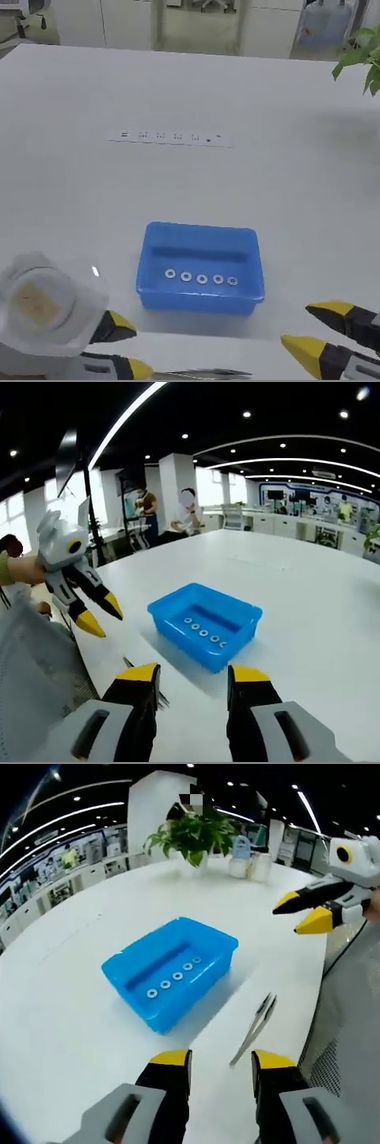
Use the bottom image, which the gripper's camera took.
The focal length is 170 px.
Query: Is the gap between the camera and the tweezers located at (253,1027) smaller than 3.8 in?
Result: no
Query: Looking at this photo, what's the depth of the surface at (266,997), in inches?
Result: 8.5 in
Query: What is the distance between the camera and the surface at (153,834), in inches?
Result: 23.5 in
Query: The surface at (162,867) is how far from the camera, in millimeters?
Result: 948 mm
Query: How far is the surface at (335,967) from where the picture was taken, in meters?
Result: 0.234 m
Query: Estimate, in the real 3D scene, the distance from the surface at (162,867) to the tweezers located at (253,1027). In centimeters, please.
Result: 103.2 cm
